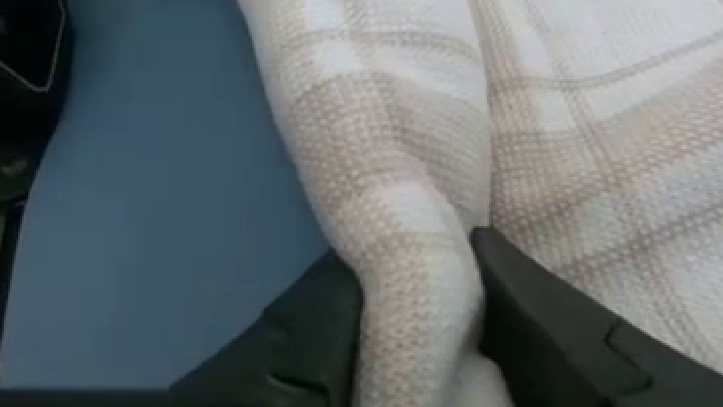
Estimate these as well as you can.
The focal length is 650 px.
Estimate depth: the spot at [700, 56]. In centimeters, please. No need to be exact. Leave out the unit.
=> 12
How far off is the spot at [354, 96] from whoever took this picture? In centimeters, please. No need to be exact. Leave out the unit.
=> 10
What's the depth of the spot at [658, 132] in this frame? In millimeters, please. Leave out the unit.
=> 116
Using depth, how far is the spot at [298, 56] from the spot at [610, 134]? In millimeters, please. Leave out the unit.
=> 59
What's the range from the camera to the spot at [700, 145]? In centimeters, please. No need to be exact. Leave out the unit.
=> 11
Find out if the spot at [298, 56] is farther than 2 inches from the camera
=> Yes.
